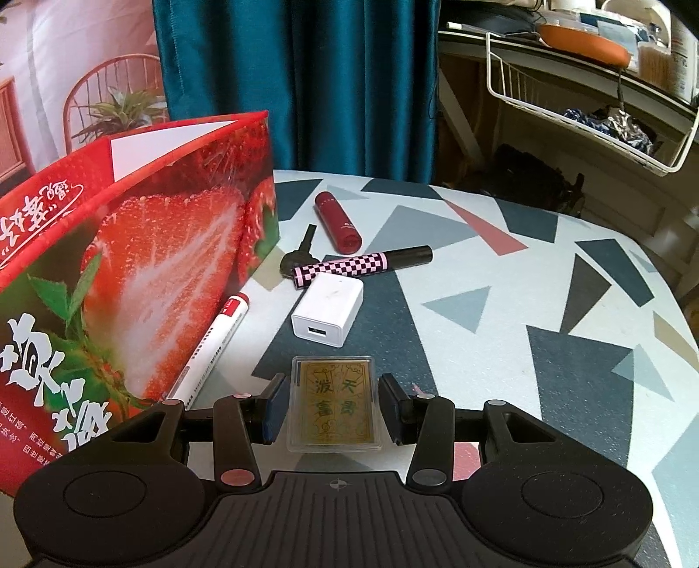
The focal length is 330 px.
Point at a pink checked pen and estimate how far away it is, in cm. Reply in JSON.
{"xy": [363, 264], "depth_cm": 27.8}
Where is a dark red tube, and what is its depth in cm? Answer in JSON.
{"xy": [337, 222], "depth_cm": 32.2}
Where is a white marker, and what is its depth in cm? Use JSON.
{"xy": [214, 345], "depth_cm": 21.4}
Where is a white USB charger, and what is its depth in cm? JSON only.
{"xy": [328, 310], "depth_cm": 22.1}
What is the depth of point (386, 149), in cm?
56.7
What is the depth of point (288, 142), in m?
0.511
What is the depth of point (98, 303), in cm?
12.4
